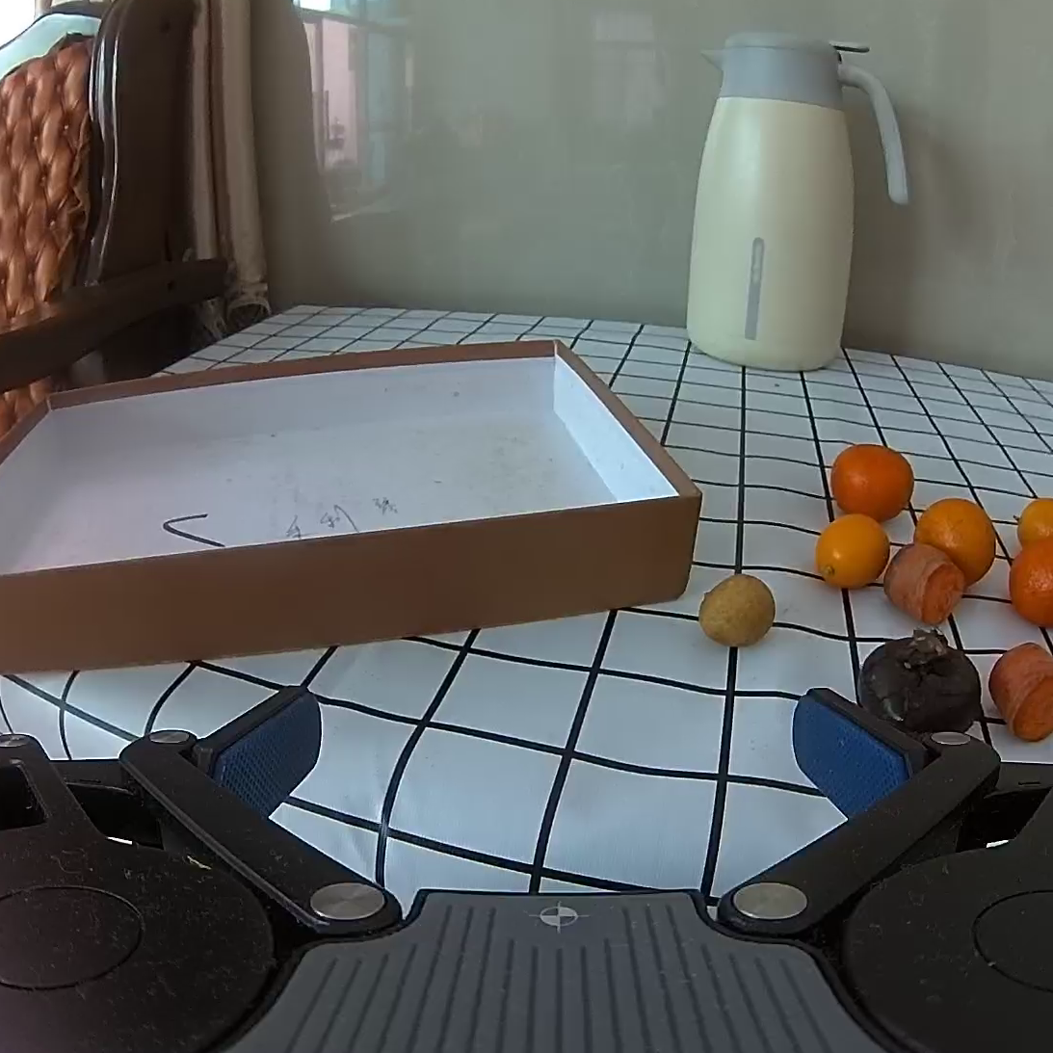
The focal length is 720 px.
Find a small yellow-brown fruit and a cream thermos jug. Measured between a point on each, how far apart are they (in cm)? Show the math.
Small yellow-brown fruit: at (739, 609), depth ≈ 24.4 cm
Cream thermos jug: at (776, 173), depth ≈ 47.1 cm
Difference across the image ≈ 30.3 cm
Depth difference = 47.1 − 24.4 = 22.7 cm
Distance = √(difference across the image² + depth difference²) = √(30.3² + 22.7²) = 37.9 cm
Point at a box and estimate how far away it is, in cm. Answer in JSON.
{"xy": [305, 504], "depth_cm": 33.9}
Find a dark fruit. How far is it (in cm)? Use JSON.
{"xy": [921, 682], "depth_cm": 20.2}
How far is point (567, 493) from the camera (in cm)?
35.3
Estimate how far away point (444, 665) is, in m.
0.24
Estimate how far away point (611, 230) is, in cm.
65.0
